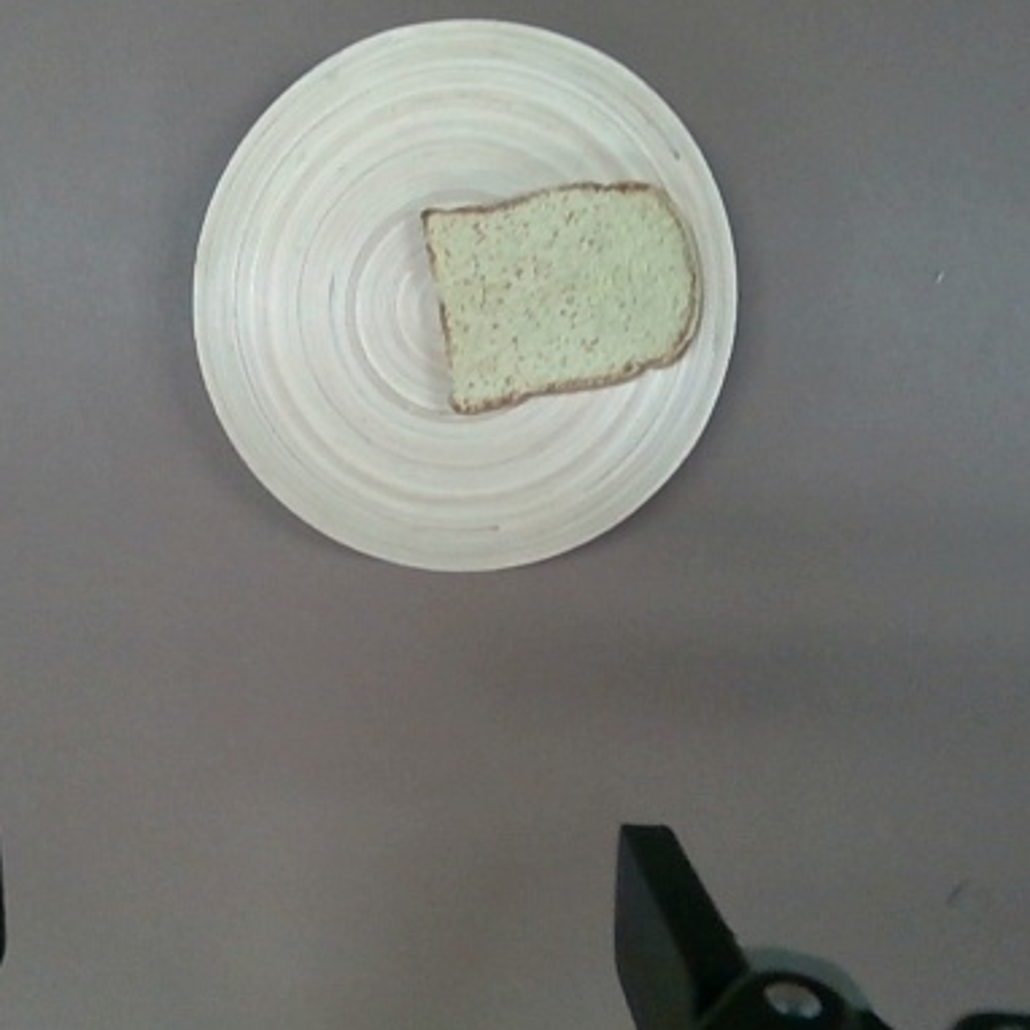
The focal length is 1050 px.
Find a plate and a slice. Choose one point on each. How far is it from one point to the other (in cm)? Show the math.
Plate: at (440, 114), depth ~ 58.6 cm
Slice: at (567, 284), depth ~ 58.1 cm
Difference across the image ~ 11.9 cm
Depth difference = 58.6 - 58.1 = 0.5 cm
Straight-line distance = sqrt(difference across the image**2 + depth difference**2) = sqrt(11.9**2 + 0.5**2) = 11.9 cm
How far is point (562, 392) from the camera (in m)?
0.602
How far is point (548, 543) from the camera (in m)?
0.619
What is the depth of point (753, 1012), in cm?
10.4
